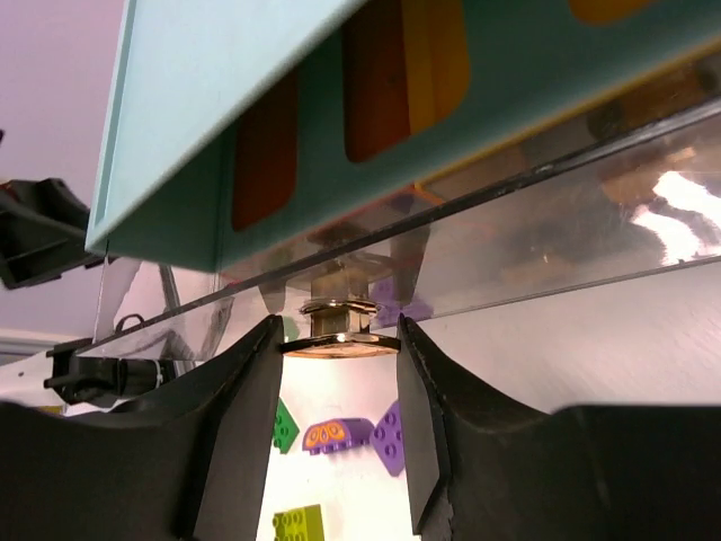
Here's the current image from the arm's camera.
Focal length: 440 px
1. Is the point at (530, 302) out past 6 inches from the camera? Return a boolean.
true
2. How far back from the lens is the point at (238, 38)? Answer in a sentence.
Relative to the camera, the point at (238, 38) sits at a depth of 148 millimetres.
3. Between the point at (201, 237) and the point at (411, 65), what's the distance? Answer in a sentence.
The actual distance between the point at (201, 237) and the point at (411, 65) is close to 172 millimetres.
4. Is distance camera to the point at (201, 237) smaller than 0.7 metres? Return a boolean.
true
